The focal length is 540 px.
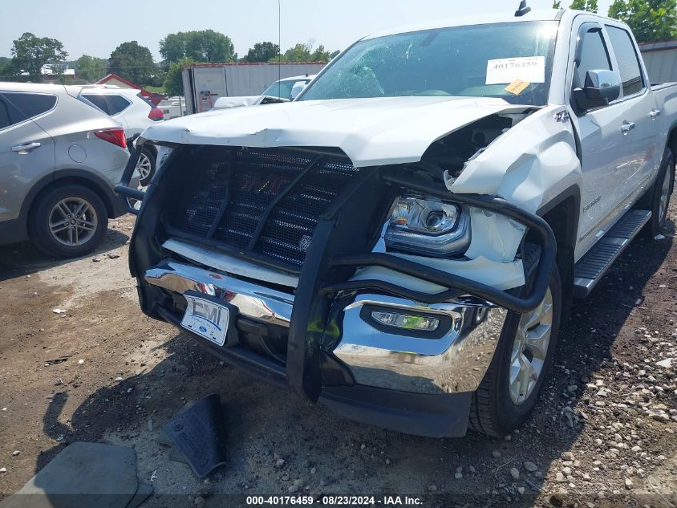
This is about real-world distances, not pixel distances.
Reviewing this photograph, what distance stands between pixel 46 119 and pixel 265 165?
13.0 feet

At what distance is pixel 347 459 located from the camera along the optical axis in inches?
98.9

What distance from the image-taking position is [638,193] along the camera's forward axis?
14.8 feet

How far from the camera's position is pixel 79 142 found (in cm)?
563

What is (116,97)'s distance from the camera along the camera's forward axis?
8950 mm

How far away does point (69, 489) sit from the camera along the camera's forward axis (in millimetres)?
2382

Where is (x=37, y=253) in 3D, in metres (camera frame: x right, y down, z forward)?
(-3.35, -0.01, 5.97)

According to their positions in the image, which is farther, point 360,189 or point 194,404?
point 194,404

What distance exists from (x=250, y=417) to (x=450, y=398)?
3.94 ft

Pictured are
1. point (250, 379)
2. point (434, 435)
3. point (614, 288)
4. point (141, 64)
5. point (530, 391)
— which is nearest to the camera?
point (434, 435)

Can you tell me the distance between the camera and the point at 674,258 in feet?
15.8

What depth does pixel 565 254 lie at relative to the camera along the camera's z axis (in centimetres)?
278

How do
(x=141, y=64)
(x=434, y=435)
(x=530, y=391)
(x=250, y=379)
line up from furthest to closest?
(x=141, y=64) > (x=250, y=379) > (x=530, y=391) > (x=434, y=435)

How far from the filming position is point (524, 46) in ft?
10.3

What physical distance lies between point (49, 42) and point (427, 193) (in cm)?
7546

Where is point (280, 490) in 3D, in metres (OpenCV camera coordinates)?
(-0.25, 1.04, 2.35)

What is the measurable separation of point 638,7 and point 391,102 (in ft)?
107

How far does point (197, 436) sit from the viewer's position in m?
2.64

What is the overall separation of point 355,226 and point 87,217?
461cm

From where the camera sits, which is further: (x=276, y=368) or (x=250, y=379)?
(x=250, y=379)

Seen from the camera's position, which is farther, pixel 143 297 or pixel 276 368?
pixel 143 297

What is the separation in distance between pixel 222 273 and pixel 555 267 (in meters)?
1.59

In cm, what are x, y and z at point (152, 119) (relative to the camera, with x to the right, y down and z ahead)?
(-321, -231, 926)
